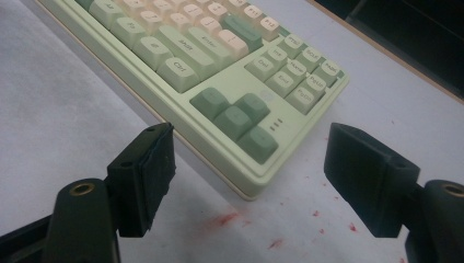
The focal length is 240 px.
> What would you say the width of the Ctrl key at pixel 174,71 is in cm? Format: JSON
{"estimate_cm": 2.2}
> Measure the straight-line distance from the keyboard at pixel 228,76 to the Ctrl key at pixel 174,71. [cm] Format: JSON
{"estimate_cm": 3.9}
